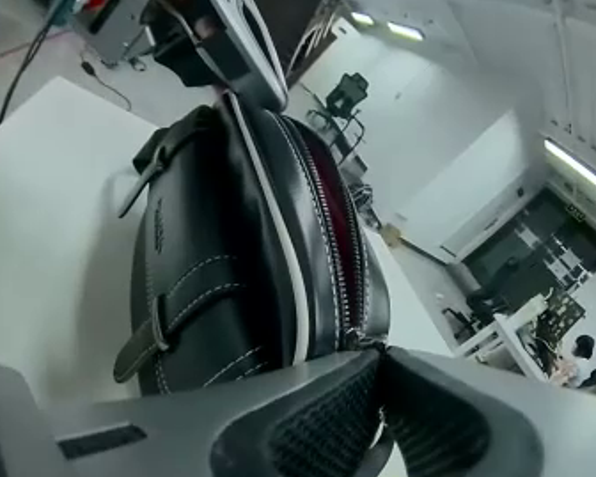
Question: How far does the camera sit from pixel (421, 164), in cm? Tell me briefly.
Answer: The distance from the camera to pixel (421, 164) is 322.4 cm.

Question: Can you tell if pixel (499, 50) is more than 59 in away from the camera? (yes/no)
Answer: yes

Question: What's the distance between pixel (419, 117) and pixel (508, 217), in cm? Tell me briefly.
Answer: The actual distance between pixel (419, 117) and pixel (508, 217) is close to 271.0 cm.

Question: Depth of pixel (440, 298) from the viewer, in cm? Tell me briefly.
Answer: The depth of pixel (440, 298) is 315.9 cm.

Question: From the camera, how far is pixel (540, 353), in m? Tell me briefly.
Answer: Pixel (540, 353) sits 1.065 m from the camera.

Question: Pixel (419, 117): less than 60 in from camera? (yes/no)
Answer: no

